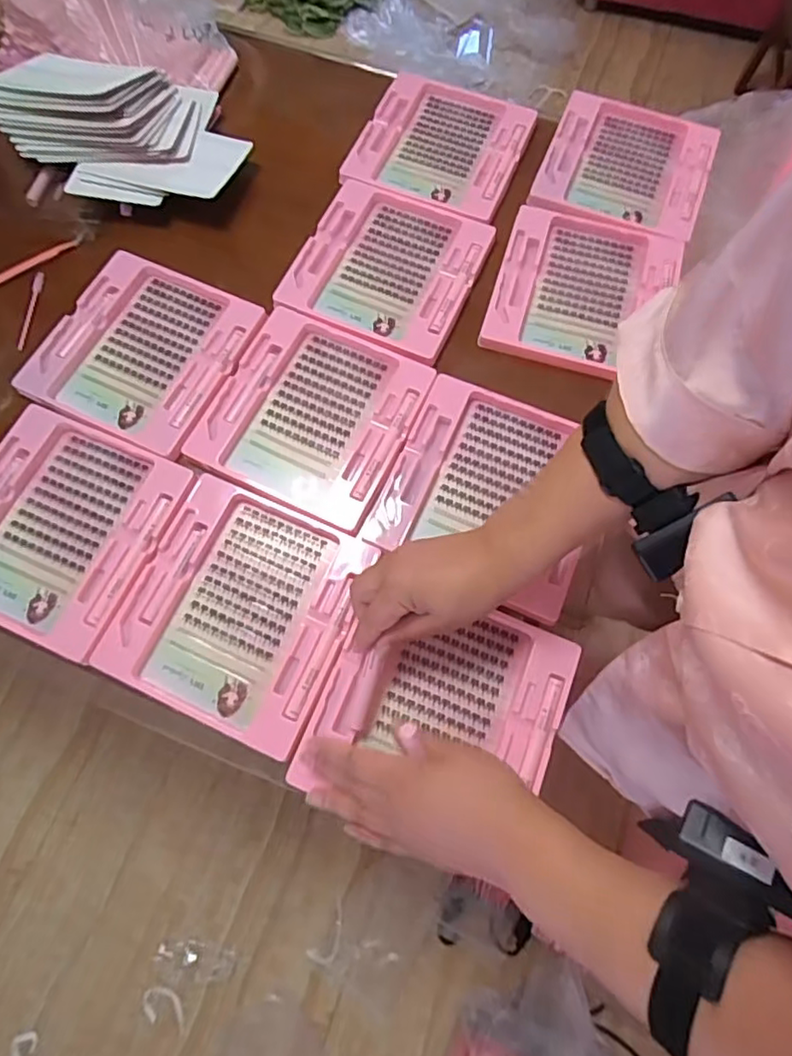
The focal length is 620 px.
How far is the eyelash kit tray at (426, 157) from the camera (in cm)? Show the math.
Edge pixels: (362, 129), (513, 175)
True size ≈ 19.4 cm
Apparent size = √((513 - 362)² + (175 - 129)²) = 158 px
Depth = focal length · true size / apparent size = 620 · 19.4 / 158 = 76.1 cm
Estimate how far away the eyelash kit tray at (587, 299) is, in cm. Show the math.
Edge pixels: (509, 235), (679, 278)
True size ≈ 19.3 cm
Apparent size = √((679 - 509)² + (278 - 235)²) = 175 px
Depth = focal length · true size / apparent size = 620 · 19.3 / 175 = 68.4 cm
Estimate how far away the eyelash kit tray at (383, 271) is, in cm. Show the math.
Edge pixels: (306, 240), (464, 303)
True size ≈ 19.1 cm
Apparent size = √((464 - 306)² + (303 - 240)²) = 170 px
Depth = focal length · true size / apparent size = 620 · 19.1 / 170 = 69.7 cm
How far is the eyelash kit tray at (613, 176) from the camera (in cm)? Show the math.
Edge pixels: (548, 146), (705, 188)
True size ≈ 19.9 cm
Apparent size = √((705 - 548)² + (188 - 146)²) = 163 px
Depth = focal length · true size / apparent size = 620 · 19.9 / 163 = 75.7 cm
